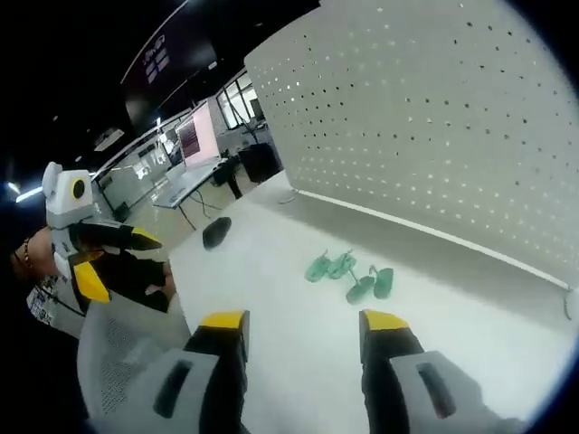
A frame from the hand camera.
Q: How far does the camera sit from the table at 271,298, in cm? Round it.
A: 26
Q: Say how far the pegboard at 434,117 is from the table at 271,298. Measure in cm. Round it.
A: 33
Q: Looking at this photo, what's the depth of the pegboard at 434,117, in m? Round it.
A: 0.16
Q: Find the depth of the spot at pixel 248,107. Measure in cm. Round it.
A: 482
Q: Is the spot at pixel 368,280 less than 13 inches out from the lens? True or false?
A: true
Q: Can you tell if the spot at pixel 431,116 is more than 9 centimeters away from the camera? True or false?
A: true
